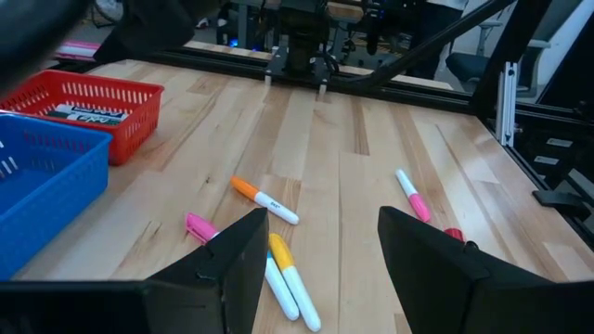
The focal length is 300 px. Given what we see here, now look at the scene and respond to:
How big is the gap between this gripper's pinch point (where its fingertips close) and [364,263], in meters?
0.176

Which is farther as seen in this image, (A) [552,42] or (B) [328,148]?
(A) [552,42]

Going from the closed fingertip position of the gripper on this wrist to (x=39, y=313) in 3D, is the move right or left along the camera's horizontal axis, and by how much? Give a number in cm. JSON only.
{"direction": "left", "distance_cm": 4.1}

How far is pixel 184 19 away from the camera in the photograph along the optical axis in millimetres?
237

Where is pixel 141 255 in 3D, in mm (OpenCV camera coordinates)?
(-128, 70, 243)

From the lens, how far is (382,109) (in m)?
0.548

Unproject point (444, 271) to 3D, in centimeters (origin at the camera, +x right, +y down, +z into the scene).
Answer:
(3.3, 2.3, 6.8)

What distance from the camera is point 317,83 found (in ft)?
1.875

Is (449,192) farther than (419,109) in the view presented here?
No

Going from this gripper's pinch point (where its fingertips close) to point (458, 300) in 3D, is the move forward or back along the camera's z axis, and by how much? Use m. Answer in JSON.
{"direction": "back", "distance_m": 0.046}

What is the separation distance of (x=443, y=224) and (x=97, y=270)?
0.322 meters

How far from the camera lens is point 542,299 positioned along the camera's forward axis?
44 mm

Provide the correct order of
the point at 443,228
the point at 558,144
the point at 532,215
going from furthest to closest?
1. the point at 558,144
2. the point at 532,215
3. the point at 443,228

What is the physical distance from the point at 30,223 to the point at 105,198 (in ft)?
0.256

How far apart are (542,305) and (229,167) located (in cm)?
33.2

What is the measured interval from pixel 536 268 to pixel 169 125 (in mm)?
454

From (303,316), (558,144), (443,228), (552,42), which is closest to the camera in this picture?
(303,316)

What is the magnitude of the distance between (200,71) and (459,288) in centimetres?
61.1

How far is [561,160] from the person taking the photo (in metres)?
0.601

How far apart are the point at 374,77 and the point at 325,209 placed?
1.158 feet

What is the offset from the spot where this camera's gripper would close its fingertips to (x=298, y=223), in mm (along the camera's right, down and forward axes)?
(-11, 33, 186)

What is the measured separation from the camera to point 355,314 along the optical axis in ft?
0.742

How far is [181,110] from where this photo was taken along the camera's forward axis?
44.9cm

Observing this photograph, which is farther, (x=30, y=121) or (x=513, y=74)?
(x=513, y=74)

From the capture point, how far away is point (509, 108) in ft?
1.679

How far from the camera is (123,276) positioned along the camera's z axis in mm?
227

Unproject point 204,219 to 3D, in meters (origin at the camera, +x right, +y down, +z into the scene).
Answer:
(-0.085, 0.045, 0.272)
